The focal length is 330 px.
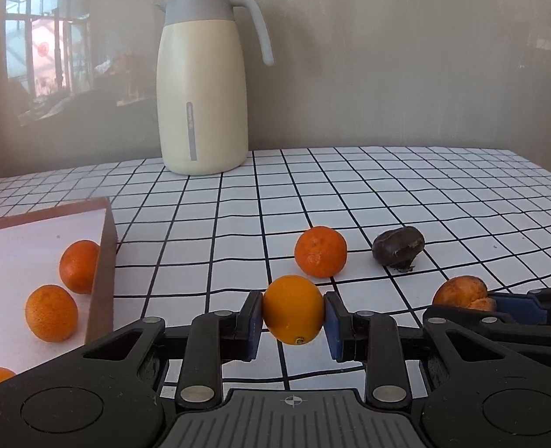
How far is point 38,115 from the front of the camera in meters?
0.497

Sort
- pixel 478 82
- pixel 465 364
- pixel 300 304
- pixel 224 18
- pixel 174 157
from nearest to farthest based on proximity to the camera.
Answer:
pixel 465 364
pixel 300 304
pixel 224 18
pixel 174 157
pixel 478 82

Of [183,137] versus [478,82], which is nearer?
[183,137]

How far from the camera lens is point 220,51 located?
0.386 meters

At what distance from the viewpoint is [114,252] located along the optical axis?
0.266m

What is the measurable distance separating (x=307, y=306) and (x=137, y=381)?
84 millimetres

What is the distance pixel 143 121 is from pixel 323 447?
23.13 inches

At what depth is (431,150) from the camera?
56.0 centimetres

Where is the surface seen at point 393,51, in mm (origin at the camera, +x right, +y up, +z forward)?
(210, 314, 510)

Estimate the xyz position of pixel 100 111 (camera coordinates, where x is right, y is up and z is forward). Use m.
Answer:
(-0.324, 0.205, 0.515)

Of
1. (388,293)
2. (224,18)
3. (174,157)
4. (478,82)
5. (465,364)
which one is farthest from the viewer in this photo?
(478,82)

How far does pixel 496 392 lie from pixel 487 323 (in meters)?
0.069

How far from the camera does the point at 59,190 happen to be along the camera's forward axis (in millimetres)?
426

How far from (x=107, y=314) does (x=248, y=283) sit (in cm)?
10.7

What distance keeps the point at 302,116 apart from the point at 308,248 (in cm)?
38.3

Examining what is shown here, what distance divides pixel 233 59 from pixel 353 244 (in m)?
0.297

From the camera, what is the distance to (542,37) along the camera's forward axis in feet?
1.583

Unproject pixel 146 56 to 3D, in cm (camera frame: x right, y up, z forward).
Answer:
(-22.7, 28.7, 48.3)

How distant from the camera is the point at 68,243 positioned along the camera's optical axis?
0.275 metres

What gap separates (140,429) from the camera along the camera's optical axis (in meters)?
0.049

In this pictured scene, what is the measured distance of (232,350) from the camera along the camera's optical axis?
0.338 feet

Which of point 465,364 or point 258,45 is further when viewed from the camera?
point 258,45

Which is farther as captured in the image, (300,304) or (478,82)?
(478,82)
